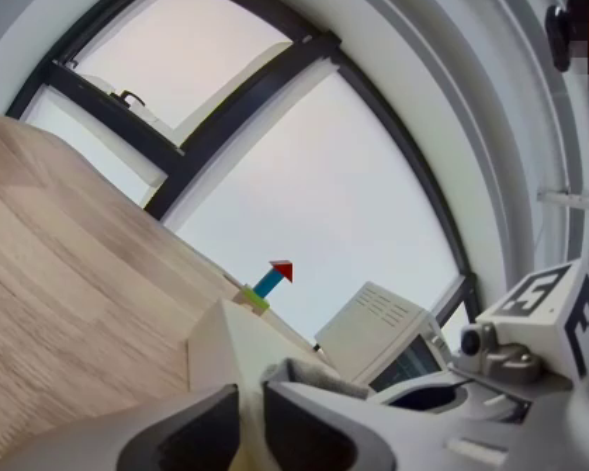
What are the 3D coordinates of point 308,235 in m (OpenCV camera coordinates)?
(0.062, -0.001, 0.963)

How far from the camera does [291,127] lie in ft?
2.97

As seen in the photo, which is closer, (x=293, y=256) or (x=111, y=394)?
(x=111, y=394)

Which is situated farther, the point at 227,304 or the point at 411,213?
the point at 411,213

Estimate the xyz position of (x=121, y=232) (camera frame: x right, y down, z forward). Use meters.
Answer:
(-0.246, -0.016, 0.246)

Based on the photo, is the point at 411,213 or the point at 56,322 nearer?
the point at 56,322

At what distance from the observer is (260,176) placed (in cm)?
87.9

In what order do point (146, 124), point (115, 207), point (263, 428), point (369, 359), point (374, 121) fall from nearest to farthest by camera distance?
point (263, 428) < point (115, 207) < point (369, 359) < point (146, 124) < point (374, 121)

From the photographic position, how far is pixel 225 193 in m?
0.84

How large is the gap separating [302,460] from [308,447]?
0.033 feet

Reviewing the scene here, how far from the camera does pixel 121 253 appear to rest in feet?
0.66

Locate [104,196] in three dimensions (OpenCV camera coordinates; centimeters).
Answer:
(-34.1, -9.3, 30.1)

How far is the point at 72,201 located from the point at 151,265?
147 millimetres

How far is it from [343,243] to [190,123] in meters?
0.85

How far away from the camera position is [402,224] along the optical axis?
3.739ft

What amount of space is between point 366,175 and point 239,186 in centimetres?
59.3

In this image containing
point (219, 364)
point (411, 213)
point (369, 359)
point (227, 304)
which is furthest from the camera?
point (411, 213)

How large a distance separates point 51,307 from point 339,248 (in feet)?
3.32

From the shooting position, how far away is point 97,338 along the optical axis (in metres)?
0.09

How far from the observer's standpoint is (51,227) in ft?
0.41

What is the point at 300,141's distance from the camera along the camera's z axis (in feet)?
3.03

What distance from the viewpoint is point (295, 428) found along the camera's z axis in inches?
2.74

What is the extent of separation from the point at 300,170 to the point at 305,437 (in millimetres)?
938
